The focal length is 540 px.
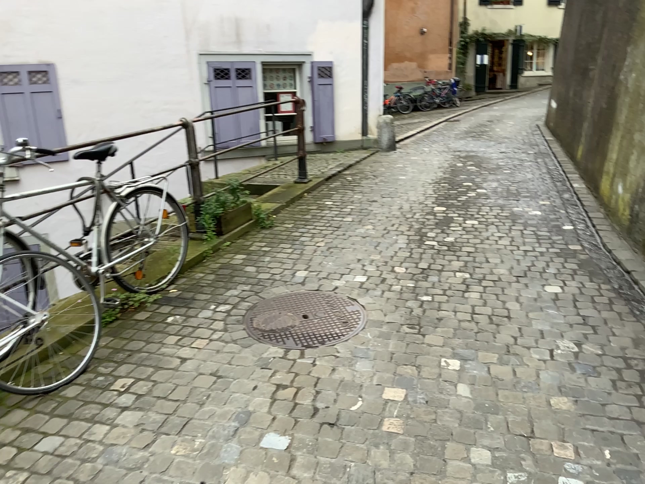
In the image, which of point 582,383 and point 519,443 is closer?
point 519,443

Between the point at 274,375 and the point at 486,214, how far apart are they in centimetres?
281

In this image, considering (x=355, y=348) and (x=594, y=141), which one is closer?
(x=355, y=348)

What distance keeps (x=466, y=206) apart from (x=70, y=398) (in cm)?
361

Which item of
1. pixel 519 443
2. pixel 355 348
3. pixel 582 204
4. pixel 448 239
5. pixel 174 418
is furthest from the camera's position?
pixel 582 204

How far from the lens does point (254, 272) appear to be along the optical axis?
3715 mm

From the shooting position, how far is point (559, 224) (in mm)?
4273

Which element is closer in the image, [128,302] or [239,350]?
[239,350]

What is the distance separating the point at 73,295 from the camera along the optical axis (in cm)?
322

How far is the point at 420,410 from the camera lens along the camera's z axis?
224 cm

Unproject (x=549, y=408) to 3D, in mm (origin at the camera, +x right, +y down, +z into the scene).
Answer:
(961, 687, 2219)

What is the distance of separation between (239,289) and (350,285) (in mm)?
715

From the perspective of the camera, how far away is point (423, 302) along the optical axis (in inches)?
125

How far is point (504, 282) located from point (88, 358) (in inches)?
96.2

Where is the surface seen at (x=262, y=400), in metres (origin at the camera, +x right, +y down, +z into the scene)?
(-0.24, 0.70, 2.35)

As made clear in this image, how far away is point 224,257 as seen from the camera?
399 centimetres

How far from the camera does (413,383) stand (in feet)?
7.95

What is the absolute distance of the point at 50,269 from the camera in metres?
2.80

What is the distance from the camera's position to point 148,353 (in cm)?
277

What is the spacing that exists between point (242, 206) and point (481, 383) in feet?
9.34

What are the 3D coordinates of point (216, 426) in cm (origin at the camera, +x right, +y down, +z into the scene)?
(-41, 75, 220)

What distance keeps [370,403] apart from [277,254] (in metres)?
1.88

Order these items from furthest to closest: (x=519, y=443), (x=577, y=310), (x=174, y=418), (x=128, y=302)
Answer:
1. (x=128, y=302)
2. (x=577, y=310)
3. (x=174, y=418)
4. (x=519, y=443)
